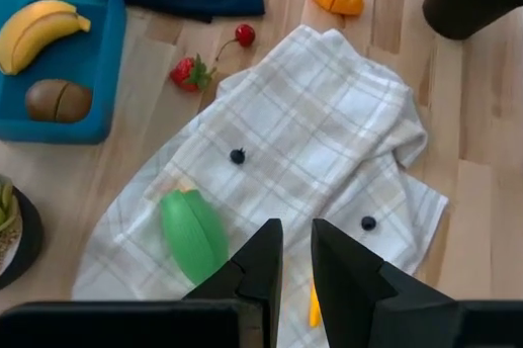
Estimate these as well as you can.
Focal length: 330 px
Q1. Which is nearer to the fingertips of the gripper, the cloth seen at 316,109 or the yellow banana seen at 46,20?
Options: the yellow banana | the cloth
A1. the cloth

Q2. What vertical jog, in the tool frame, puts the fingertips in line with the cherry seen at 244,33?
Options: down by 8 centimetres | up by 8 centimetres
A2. up by 8 centimetres

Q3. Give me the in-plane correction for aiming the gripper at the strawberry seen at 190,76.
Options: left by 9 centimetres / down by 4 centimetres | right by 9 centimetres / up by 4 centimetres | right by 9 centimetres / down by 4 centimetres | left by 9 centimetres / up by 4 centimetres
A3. left by 9 centimetres / up by 4 centimetres

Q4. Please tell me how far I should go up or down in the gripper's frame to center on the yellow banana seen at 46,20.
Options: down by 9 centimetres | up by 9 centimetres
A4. up by 9 centimetres

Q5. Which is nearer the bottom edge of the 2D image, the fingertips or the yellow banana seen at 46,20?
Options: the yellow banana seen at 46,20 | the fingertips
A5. the fingertips

